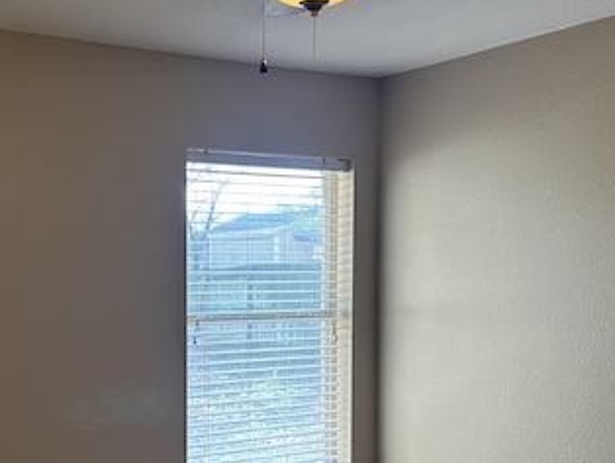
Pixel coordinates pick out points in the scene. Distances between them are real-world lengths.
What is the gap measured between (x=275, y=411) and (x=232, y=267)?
67 centimetres

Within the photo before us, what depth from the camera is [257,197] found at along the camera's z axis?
12.3 feet

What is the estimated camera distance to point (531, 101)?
11.3ft

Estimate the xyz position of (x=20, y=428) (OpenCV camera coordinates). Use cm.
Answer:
(-105, 72, 300)

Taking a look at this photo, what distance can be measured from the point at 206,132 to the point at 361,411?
1.47 metres

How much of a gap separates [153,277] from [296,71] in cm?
114

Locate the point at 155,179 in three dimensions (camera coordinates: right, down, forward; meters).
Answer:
(-0.60, -0.21, 3.39)

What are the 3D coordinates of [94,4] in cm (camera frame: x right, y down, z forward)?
(-69, -73, 278)

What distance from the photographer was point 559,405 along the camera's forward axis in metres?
3.27

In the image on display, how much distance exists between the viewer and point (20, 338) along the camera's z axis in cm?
301

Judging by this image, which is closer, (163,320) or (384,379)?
(163,320)

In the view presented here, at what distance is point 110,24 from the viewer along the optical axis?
3017 mm

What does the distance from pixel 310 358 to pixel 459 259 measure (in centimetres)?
78

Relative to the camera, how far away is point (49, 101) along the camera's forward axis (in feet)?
10.3

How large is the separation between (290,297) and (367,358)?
50 cm

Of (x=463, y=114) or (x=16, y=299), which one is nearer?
(x=16, y=299)

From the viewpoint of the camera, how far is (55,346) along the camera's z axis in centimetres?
309

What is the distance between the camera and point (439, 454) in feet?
12.2

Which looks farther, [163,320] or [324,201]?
[324,201]

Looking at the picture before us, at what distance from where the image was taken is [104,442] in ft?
10.5

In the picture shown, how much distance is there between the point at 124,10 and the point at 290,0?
4.23 feet
